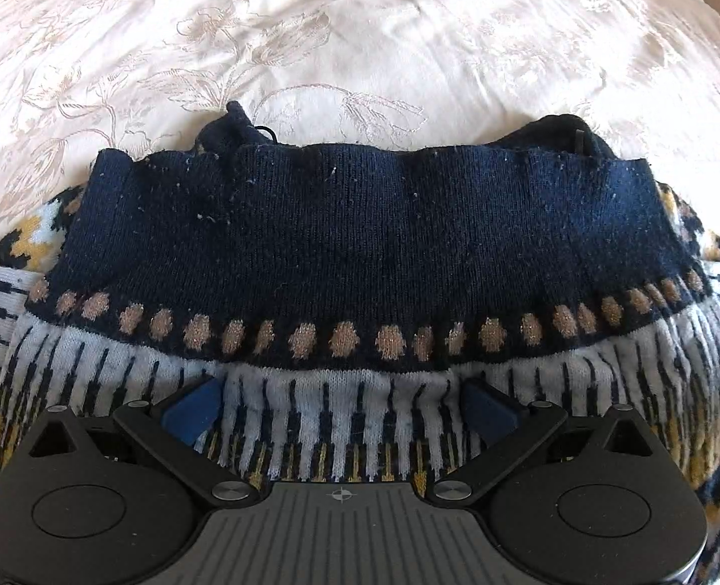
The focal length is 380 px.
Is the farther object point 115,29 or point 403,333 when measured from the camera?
point 115,29

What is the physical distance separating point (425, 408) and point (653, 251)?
0.12 m

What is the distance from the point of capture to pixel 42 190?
5.71 inches

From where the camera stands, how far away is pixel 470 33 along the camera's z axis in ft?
0.62

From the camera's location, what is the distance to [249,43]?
7.14 inches

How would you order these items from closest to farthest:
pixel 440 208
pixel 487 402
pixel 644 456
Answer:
pixel 644 456 → pixel 487 402 → pixel 440 208

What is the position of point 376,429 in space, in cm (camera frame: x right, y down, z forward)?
(0.5, 4.3, 11.1)

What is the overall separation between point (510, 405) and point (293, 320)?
0.235ft

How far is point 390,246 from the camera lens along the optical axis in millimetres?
127

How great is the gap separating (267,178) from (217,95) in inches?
3.26

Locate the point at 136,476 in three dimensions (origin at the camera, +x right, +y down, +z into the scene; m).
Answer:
(-0.044, 0.037, 0.058)

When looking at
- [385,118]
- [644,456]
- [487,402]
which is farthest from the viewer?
[385,118]

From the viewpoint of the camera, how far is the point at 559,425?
80 millimetres

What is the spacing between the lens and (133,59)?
7.11 inches

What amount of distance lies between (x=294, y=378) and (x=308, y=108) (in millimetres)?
125

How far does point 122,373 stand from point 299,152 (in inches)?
4.04

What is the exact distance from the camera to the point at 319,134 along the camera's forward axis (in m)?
0.16

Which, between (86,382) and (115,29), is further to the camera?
(115,29)

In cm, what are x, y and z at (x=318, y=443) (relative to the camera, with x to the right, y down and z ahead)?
(-1.2, 4.7, 10.9)

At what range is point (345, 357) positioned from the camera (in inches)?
4.63

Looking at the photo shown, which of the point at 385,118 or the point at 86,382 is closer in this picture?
the point at 86,382

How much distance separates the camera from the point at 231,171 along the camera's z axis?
0.426ft

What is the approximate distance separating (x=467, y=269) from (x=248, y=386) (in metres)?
0.08
